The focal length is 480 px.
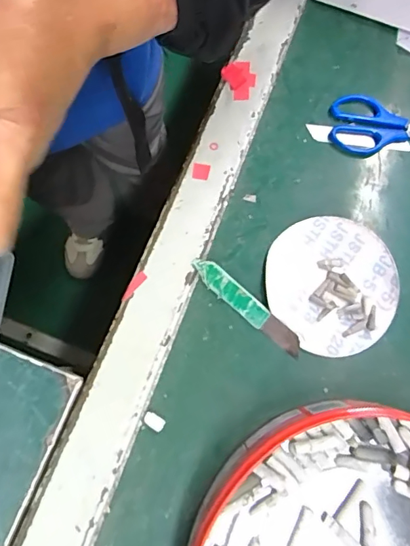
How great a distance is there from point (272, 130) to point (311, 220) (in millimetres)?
102

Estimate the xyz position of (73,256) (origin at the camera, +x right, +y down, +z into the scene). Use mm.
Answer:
(-298, -49, 1132)

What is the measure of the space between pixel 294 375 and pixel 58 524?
201 millimetres

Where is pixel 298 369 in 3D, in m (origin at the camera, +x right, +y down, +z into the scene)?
(0.078, 0.074, 0.421)

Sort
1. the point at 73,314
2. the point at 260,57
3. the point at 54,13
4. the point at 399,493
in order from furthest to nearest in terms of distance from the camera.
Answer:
the point at 73,314
the point at 260,57
the point at 399,493
the point at 54,13

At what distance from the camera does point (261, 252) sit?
1.434 ft

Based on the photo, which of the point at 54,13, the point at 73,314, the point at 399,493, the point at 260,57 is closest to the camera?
the point at 54,13

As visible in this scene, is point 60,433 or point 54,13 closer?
point 54,13

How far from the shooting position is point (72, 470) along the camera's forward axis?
0.40 meters

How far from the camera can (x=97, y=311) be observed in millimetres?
1132

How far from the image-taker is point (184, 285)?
16.74 inches

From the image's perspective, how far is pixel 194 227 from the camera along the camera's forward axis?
0.43 metres

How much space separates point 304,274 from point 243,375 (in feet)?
0.33

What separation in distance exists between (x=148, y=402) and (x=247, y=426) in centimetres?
8.1

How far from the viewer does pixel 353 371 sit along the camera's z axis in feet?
1.39

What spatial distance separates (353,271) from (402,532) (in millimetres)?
191

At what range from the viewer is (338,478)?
405 millimetres

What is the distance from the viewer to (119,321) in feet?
1.38

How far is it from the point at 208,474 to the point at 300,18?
44.2cm

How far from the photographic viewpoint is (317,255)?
0.44m

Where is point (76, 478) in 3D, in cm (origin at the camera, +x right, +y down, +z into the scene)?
(-9.2, 14.3, 40.3)

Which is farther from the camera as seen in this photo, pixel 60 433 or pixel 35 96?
pixel 60 433

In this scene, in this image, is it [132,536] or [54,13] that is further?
[132,536]
